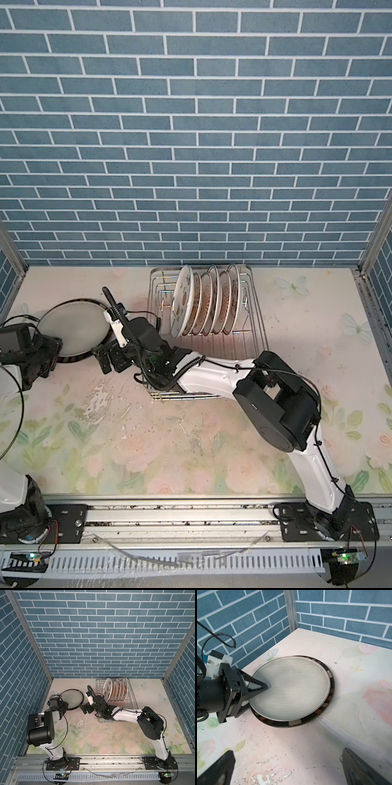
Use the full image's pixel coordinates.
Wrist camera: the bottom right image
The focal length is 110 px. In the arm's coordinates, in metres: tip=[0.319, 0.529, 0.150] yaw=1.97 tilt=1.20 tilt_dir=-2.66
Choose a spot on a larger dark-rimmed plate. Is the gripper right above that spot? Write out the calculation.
Larger dark-rimmed plate: at (296, 724)
Spot straight below the gripper: (302, 775)
Gap right in the image: about 0.000 m
Gap up in the image: about 0.077 m
Image right, in the arm's axes = (cos(yaw), sin(yaw)) = (cos(1.97), sin(1.97)) = (-0.389, 0.921)
Image up, in the arm's axes = (-sin(yaw), cos(yaw)) = (-0.921, -0.389)
Move = gap right * image right + gap up * image up = 0.000 * (-0.389, 0.921) + 0.077 * (-0.921, -0.389) = (-0.071, -0.030) m
New position = tip + move = (0.319, 0.529) + (-0.071, -0.030) = (0.248, 0.499) m
Distance to move = sqrt((-0.071)^2 + (-0.030)^2) = 0.077 m
Lined up (within 0.02 m)? 0.077 >= 0.02, so no
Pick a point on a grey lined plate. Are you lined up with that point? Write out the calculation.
Grey lined plate: at (289, 689)
Spot straight below the gripper: (302, 775)
Gap right in the image: about -0.011 m
Gap up in the image: about 0.172 m
Image right, in the arm's axes = (cos(yaw), sin(yaw)) = (cos(1.97), sin(1.97)) = (-0.389, 0.921)
Image up, in the arm's axes = (-sin(yaw), cos(yaw)) = (-0.921, -0.389)
Move = gap right * image right + gap up * image up = -0.011 * (-0.389, 0.921) + 0.172 * (-0.921, -0.389) = (-0.154, -0.077) m
New position = tip + move = (0.319, 0.529) + (-0.154, -0.077) = (0.165, 0.452) m
Distance to move = sqrt((-0.154)^2 + (-0.077)^2) = 0.172 m
Lined up (within 0.02 m)? 0.172 >= 0.02, so no
